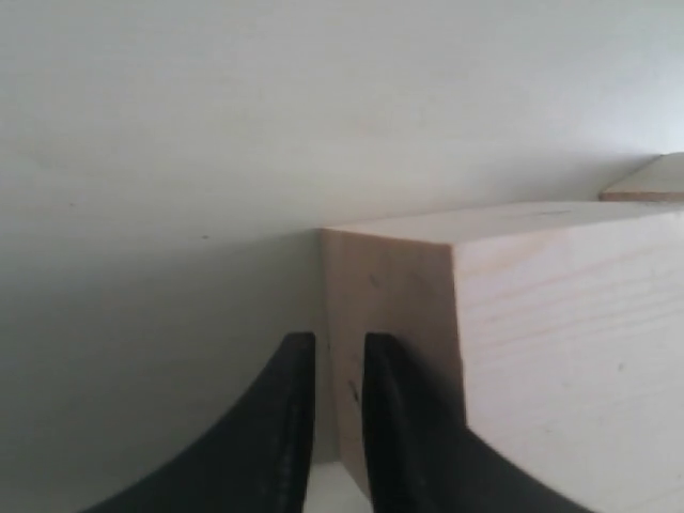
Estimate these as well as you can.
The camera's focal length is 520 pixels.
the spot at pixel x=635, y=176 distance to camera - 20.3 cm
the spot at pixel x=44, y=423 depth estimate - 14.0 cm
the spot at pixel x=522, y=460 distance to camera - 9.7 cm
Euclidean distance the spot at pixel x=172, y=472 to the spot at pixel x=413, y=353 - 5.5 cm
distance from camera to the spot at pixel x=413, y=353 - 10.7 cm
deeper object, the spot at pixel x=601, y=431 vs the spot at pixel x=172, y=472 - The spot at pixel x=601, y=431
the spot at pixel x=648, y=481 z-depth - 11.0 cm
